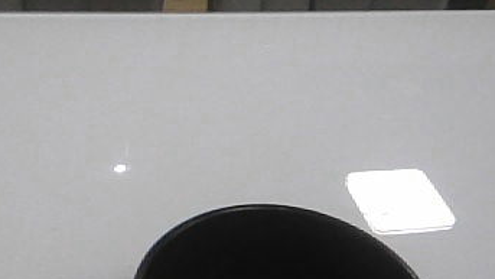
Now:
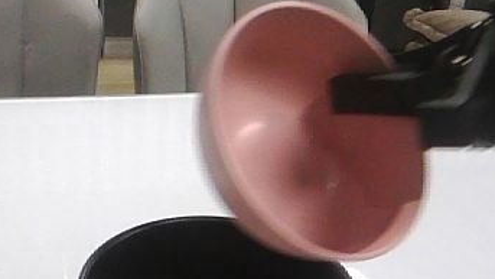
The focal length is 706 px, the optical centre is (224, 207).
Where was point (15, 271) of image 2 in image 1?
[72, 231]
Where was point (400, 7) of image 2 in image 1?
out of view
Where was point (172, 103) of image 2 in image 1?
[244, 25]
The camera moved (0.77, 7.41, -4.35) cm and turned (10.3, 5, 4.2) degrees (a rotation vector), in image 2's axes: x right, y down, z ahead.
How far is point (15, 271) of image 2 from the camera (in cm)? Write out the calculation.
Same point in image 1: (72, 231)
Lens distortion: small
Corrected for the turn = (72, 231) rotated by (-10.3, -5, -4.2) degrees = (9, 376)
Shift in y = 376 − 271 = 105 px
Pixels from centre = 376 − 207 = 169 px
Depth = (focal length × move down − pixels from centre × move ahead) ÷ shift = (706 × 7.41 − 169 × (-4.35)) ÷ 105 = (5231.46 − (-735.15)) ÷ 105 = 5966.61 ÷ 105 = 56.8 cm
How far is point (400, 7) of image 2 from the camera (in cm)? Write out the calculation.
Same point in image 1: out of view, so can't triangulate
Depth by eye ≈ 219.1 cm
